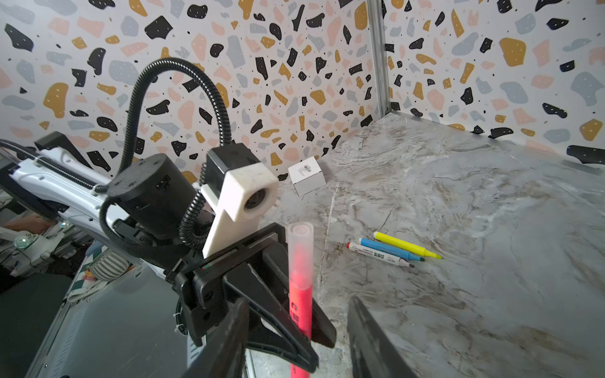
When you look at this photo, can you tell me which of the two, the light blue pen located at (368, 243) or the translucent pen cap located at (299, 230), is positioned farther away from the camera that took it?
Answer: the light blue pen
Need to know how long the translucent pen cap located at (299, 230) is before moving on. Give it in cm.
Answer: about 4 cm
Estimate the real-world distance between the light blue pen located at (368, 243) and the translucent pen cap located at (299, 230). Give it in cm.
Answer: about 36 cm
